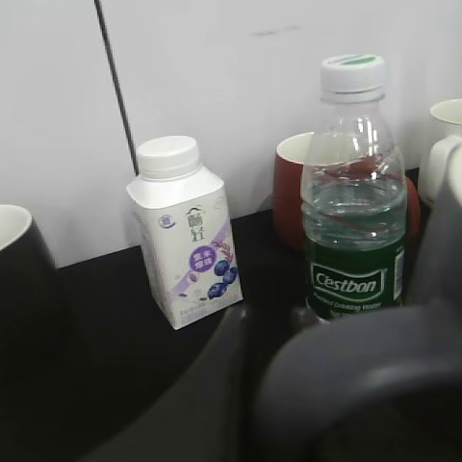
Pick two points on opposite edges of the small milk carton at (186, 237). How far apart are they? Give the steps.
True size ≈ 12.6 cm
Opposite edges: (162, 136), (206, 315)
Apparent size = √((206 − 162)² + (315 − 136)²) = 184 px
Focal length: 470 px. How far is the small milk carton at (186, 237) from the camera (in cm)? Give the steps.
Distance from the camera = focal length × true size / apparent size = 470 × 12.6 / 184 = 32.2 cm
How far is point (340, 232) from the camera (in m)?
0.25
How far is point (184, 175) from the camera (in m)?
0.30
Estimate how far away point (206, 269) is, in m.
0.32
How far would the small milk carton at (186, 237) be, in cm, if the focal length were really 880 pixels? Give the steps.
Distance from the camera = focal length × true size / apparent size = 880 × 12.6 / 184 = 60.3 cm
